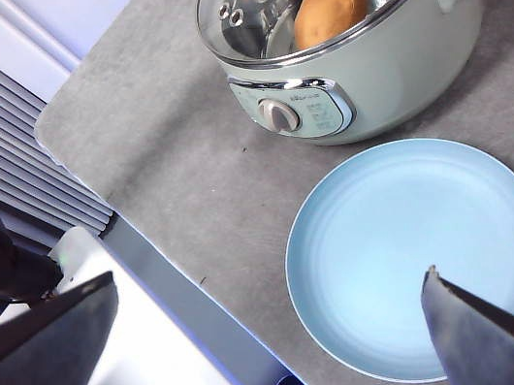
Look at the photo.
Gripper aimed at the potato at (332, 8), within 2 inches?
no

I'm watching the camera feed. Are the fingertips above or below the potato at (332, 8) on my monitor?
below

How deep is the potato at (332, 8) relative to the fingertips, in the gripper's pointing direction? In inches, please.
12.2 inches

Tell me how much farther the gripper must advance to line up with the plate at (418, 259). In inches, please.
7.8 inches

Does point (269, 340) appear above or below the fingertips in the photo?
below

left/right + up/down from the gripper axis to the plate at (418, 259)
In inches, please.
4.7 inches to the right; 4.0 inches down

